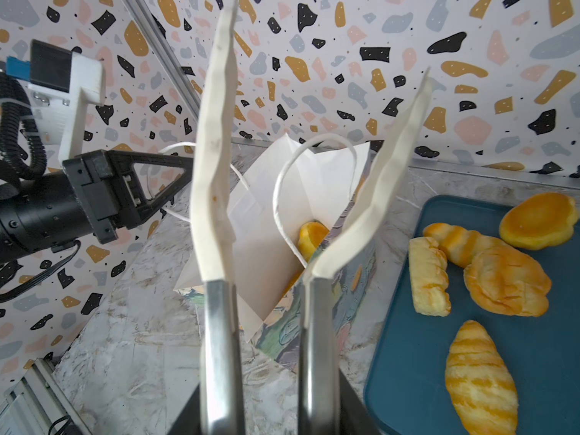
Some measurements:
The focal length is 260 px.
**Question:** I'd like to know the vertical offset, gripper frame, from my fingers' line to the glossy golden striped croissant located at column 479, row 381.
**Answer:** The up/down offset of the glossy golden striped croissant located at column 479, row 381 from the tool axis, in the gripper's frame, is 198 mm down.

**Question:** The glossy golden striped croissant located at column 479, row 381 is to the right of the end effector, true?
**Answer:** Yep.

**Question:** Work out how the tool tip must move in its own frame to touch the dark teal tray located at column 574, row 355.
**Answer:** Measured from the fingertips in gripper coordinates, the dark teal tray located at column 574, row 355 lies 378 mm to the right, 189 mm down and 154 mm forward.

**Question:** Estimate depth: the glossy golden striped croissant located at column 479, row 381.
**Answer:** Measured from the camera, the glossy golden striped croissant located at column 479, row 381 is 301 mm away.

